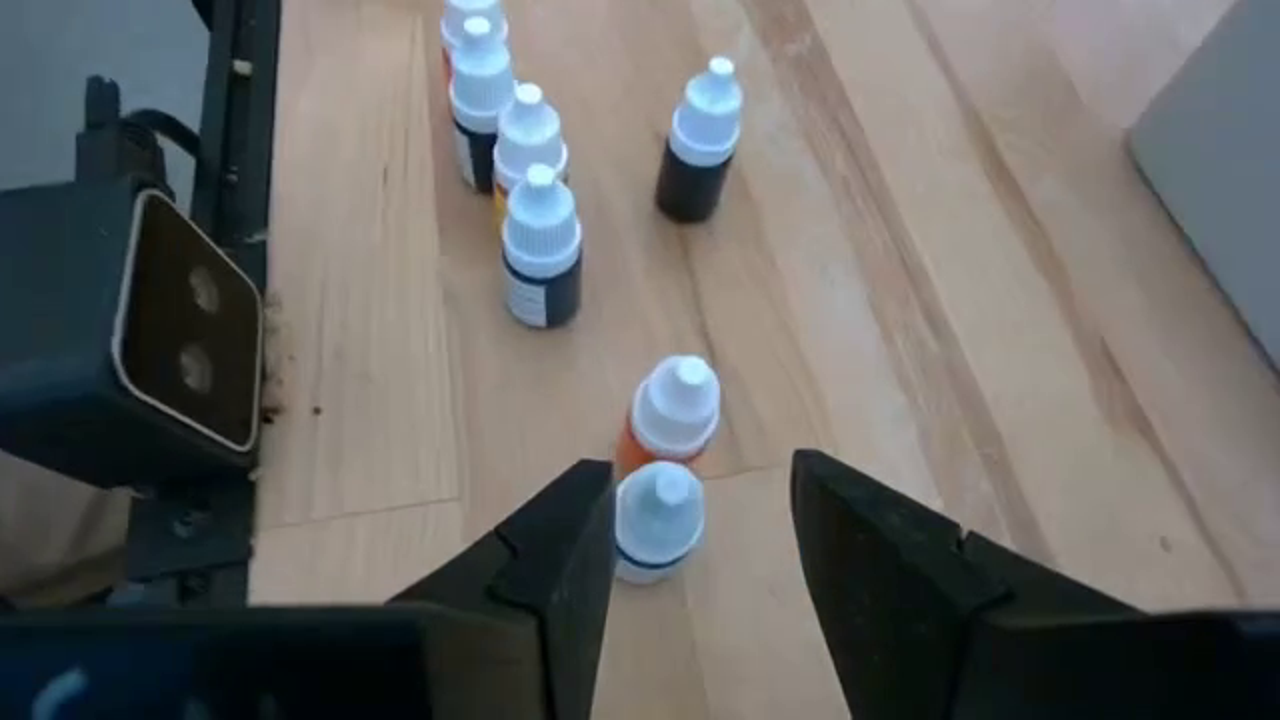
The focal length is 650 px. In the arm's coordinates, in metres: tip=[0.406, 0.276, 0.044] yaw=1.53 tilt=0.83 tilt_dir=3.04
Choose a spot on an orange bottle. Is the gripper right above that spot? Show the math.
Orange bottle: pixel (673, 409)
Going straight down, the gripper lands at: (699, 488)
Error right in the image ≈ -0.005 m
Error up in the image ≈ 0.014 m
Image right, in the arm's axes = (cos(yaw), sin(yaw)) = (cos(1.53), sin(1.53)) = (0.041, 0.999)
Image up, in the arm's axes = (-sin(yaw), cos(yaw)) = (-0.999, 0.041)
Move = error right × image right + error up × image up = -0.005 × (0.041, 0.999) + 0.014 × (-0.999, 0.041) = (-0.014, -0.004) m
New position = tip + move = (0.406, 0.276) + (-0.014, -0.004) = (0.392, 0.272) m
Distance to move = √((-0.014)² + (-0.004)²) = 0.015 m
Lined up (within 0.02 m)? 0.015 < 0.02, so yes
